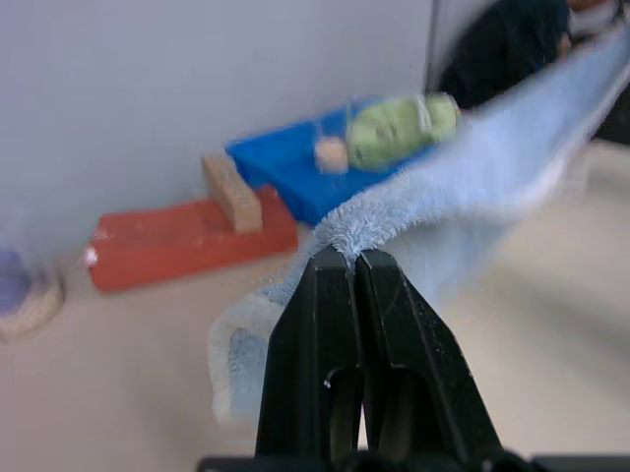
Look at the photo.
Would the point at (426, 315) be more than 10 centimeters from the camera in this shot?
Nope.
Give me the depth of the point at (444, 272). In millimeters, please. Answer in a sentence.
Relative to the camera, the point at (444, 272) sits at a depth of 138 millimeters.
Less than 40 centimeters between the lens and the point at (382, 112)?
Nope.
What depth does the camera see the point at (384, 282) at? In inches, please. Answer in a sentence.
From the viewpoint of this photo, the point at (384, 282) is 2.9 inches away.
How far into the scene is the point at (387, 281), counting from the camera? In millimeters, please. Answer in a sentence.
In camera coordinates, the point at (387, 281) has a depth of 75 millimeters.
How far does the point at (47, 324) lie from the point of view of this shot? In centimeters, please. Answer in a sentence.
The point at (47, 324) is at a depth of 41.3 centimeters.
